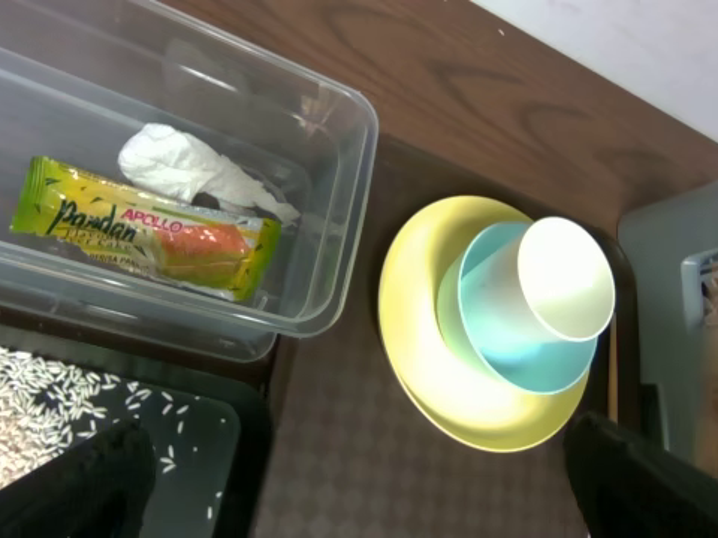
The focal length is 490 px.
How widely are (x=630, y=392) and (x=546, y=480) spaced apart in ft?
0.361

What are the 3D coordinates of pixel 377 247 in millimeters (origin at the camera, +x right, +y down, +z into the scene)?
(13, -16, 351)

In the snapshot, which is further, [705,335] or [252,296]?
[705,335]

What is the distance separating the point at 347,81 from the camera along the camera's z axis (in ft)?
1.272

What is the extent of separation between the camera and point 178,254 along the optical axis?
0.273 m

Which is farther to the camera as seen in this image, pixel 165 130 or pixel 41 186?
pixel 165 130

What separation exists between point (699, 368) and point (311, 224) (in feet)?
1.020

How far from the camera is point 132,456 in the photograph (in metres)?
0.086

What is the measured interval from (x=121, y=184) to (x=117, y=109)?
7.0cm

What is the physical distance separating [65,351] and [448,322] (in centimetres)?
22.7

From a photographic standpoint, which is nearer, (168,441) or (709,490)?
(709,490)

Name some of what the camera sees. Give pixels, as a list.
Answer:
- clear tub (341, 224)

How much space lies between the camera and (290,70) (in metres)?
0.245

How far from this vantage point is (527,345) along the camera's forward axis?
31.4 centimetres

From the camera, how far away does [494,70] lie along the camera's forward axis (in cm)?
45.8

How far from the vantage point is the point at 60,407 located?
248 mm

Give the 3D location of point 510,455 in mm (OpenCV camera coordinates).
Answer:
(109, 133, 346)

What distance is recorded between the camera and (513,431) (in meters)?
0.341
